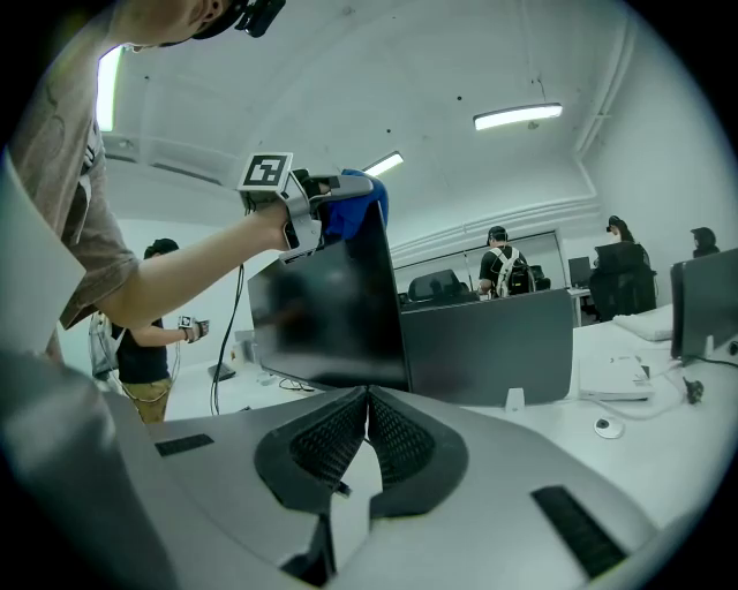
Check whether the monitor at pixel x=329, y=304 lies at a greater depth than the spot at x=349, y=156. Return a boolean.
false

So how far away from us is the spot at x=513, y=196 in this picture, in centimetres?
Its depth is about 220 centimetres.

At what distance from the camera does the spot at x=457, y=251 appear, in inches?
That's 123 inches.

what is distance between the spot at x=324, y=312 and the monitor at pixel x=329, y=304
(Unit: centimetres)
~2 centimetres

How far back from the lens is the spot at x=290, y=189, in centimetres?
It's about 19 centimetres away.

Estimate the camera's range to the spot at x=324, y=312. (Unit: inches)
14 inches or so.

